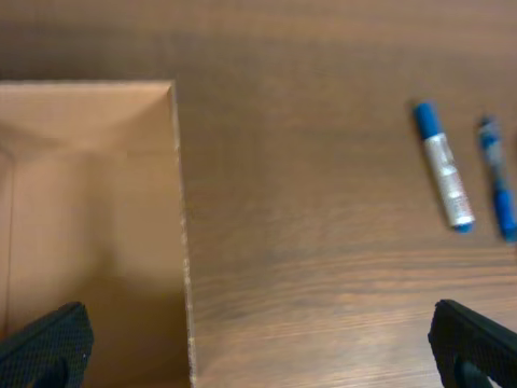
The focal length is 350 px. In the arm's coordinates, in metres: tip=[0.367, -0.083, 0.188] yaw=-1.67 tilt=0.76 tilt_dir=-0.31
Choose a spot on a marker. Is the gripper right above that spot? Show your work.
Marker: at (438, 151)
Where the gripper would land: (215, 304)
Offset right in the picture ≈ 0.217 m
Offset up in the picture ≈ 0.150 m
Picture right, in the arm's axes = (cos(yaw), sin(yaw)) = (cos(-1.67), sin(-1.67)) = (-0.099, -0.995)
Picture up, in the arm's axes = (-sin(yaw), cos(yaw)) = (0.995, -0.099)
Move = offset right × picture right + offset up × picture up = 0.217 × (-0.099, -0.995) + 0.150 × (0.995, -0.099) = (0.128, -0.231) m
Target = tip + move = (0.367, -0.083) + (0.128, -0.231) = (0.495, -0.314) m
Length of the move = √(0.128² + (-0.231)²) = 0.264 m
Lined up (within 0.02 m)? 0.264 ≥ 0.02, so no
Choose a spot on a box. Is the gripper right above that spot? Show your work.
Box: at (53, 208)
Where the gripper would land: (215, 304)
Offset right in the picture ≈ -0.133 m
Offset up in the picture ≈ 0.071 m
Picture right, in the arm's axes = (cos(yaw), sin(yaw)) = (cos(-1.67), sin(-1.67)) = (-0.099, -0.995)
Picture up, in the arm's axes = (-sin(yaw), cos(yaw)) = (0.995, -0.099)
Move = offset right × picture right + offset up × picture up = -0.133 × (-0.099, -0.995) + 0.071 × (0.995, -0.099) = (0.084, 0.125) m
Target = tip + move = (0.367, -0.083) + (0.084, 0.125) = (0.451, 0.042) m
Length of the move = √(0.084² + 0.125²) = 0.151 m
Lined up (within 0.02 m)? 0.151 ≥ 0.02, so no
